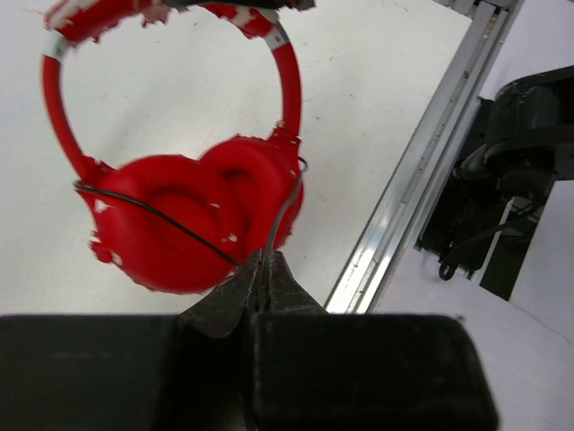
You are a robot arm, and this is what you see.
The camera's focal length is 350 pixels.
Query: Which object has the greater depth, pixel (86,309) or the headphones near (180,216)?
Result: Pixel (86,309) lies farther out.
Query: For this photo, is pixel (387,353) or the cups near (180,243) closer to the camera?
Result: Pixel (387,353) is nearer.
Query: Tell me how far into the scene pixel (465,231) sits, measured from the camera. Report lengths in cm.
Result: Approximately 37.8 centimeters.
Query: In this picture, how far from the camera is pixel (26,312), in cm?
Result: It's 35.0 centimeters away.
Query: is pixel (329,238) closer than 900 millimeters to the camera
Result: Yes.
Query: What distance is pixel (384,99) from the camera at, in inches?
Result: 16.6 inches or so.
